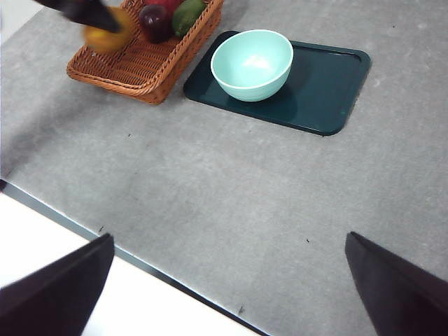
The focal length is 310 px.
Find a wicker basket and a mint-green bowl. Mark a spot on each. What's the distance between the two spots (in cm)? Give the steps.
Wicker basket: at (142, 71), depth: about 56.5 cm
Mint-green bowl: at (250, 63), depth: about 50.4 cm
Offset in the image plane: about 18.9 cm
Depth offset = 56.5 - 50.4 = 6.1 cm
Total distance = sqrt(offset in the image plane^2 + depth offset^2) = sqrt(18.9^2 + 6.1^2) = 19.9 cm
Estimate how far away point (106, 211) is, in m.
0.442
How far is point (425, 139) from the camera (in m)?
0.400
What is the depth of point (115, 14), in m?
0.462
